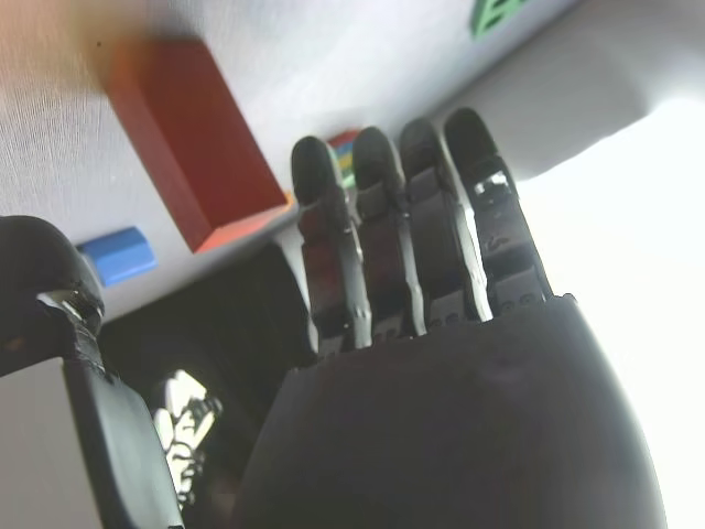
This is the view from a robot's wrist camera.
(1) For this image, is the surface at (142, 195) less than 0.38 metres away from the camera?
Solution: yes
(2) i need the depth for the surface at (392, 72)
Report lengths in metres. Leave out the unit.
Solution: 0.221
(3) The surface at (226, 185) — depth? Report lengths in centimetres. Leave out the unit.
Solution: 11.2
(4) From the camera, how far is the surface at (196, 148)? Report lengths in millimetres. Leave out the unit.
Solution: 108
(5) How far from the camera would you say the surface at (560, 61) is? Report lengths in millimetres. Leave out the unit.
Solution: 296
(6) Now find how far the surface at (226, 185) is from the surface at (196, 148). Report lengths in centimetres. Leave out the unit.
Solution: 1.3
